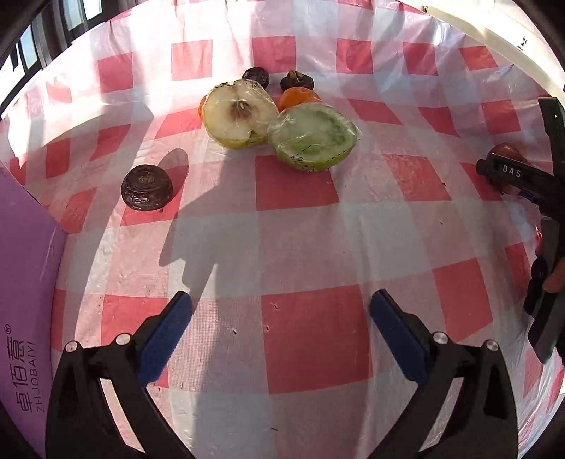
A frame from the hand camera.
how far away is the spot at [326, 206] from the camera in this shot
A: 0.14 metres
B: 0.25 metres
A

I want the depth gap: how far behind the spot at [248, 165] is the spot at [352, 70]?
A: 0.10 metres
B: 0.04 metres
C: 0.06 metres
D: 0.17 metres
C

Of the spot at [348, 165] and the spot at [309, 293], which sits deeper in the scene?
A: the spot at [348, 165]
B: the spot at [309, 293]
A

Can you measure the spot at [248, 165] to the spot at [348, 165]?
A: 0.08 metres
B: 0.11 metres
A

The spot at [413, 212] — depth?
A: 0.14 metres
B: 0.30 metres
C: 0.65 metres
A

What is the depth value of the spot at [139, 238]?
A: 0.23 metres
B: 0.13 metres
B

Distance between the spot at [352, 70] and the spot at [326, 206] please
A: 0.23 metres
B: 0.05 metres
C: 0.11 metres
D: 0.02 metres
A

